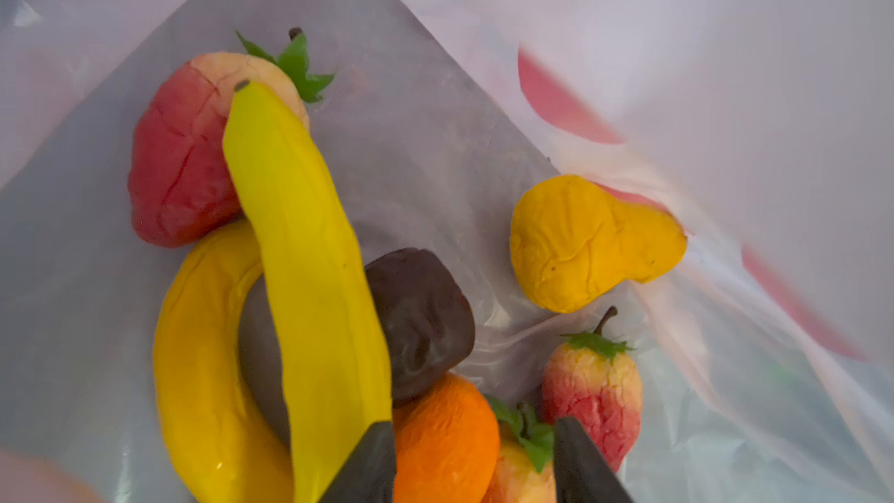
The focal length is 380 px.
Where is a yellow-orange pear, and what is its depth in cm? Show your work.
Position in the image: (584, 242)
Edges: (513, 265), (655, 207)
Size in the image = sqrt((655 - 513)**2 + (265 - 207)**2) = 153 px
Physical size ~ 7.5 cm
Distance = focal length * physical size / size in the image = 380 * 7.5 / 153 = 18.6 cm
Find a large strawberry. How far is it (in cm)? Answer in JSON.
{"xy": [181, 162], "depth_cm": 12.2}
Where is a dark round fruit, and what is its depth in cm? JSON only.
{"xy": [418, 317], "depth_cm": 14.2}
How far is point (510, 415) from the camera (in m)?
0.179
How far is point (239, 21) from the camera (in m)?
0.172
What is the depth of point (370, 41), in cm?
19.8
